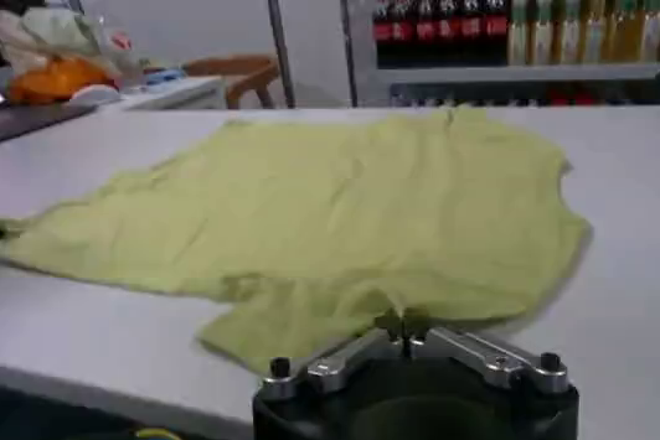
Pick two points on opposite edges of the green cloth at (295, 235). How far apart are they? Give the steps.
Actual size ≈ 43.2 cm
Edge pixels: (90, 280), (559, 178)
Apparent size = √((559 - 90)² + (280 - 178)²) = 480 px
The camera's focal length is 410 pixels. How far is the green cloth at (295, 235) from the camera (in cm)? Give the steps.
Distance = focal length × actual size / apparent size = 410 × 43.2 / 480 = 36.9 cm
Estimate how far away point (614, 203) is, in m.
0.368
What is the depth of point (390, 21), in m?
1.322
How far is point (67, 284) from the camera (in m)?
0.330
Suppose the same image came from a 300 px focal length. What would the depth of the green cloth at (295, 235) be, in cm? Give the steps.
Distance = focal length × actual size / apparent size = 300 × 43.2 / 480 = 27.0 cm
